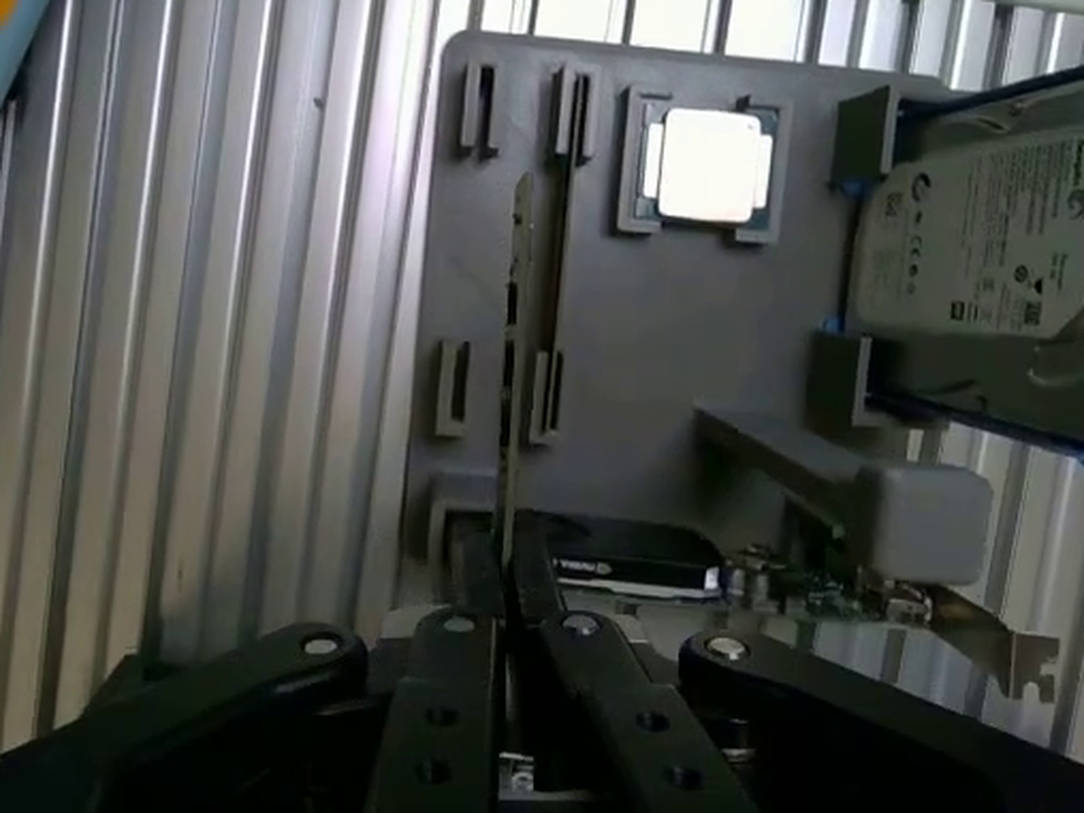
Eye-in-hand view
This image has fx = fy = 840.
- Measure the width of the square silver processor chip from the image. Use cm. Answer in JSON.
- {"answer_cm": 4.9}
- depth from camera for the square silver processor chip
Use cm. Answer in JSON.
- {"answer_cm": 32.3}
